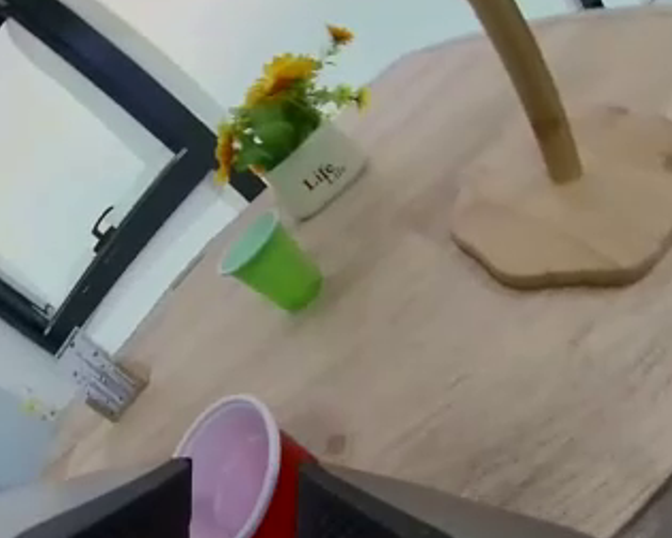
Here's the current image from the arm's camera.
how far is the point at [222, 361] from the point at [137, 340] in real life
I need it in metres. The distance is about 0.442 m.
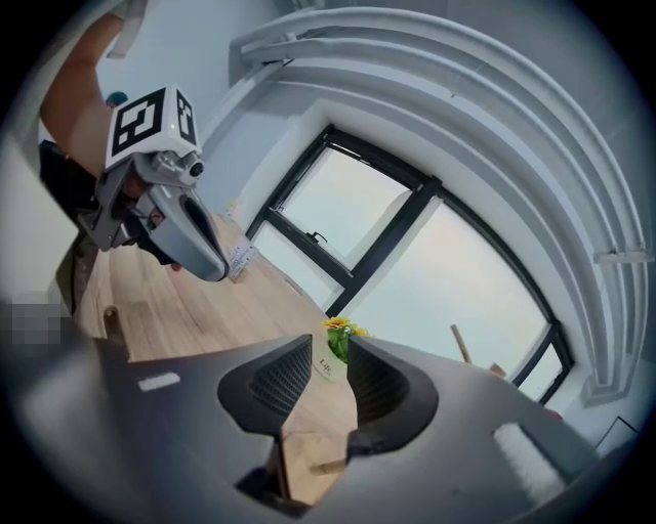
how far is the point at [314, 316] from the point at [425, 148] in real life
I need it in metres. The distance is about 1.074 m.
